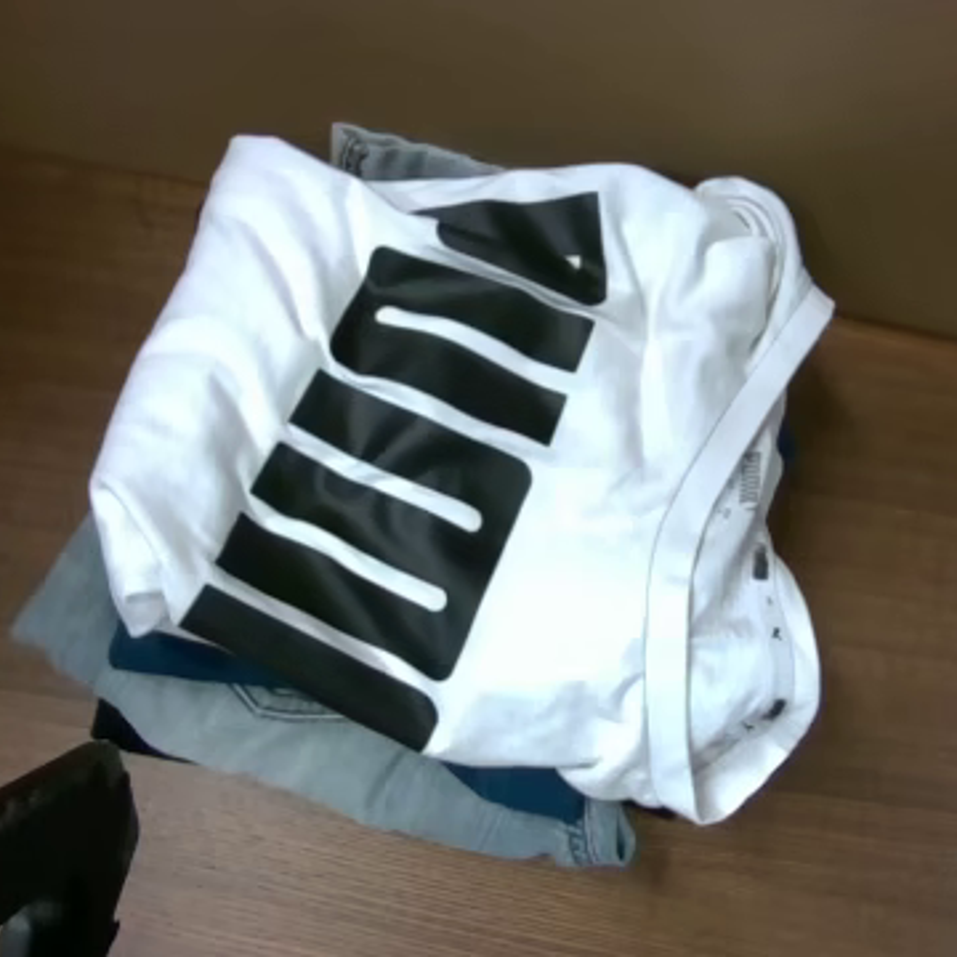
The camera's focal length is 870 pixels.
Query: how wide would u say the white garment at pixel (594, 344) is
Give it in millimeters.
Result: I'd put it at 216 millimeters.
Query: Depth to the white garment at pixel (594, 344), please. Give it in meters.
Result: Somewhere near 0.301 meters.
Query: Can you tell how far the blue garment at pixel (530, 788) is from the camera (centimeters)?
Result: Its depth is about 30.6 centimeters.
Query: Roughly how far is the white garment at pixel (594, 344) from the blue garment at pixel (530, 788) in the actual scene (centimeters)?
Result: They're about 15.8 centimeters apart.
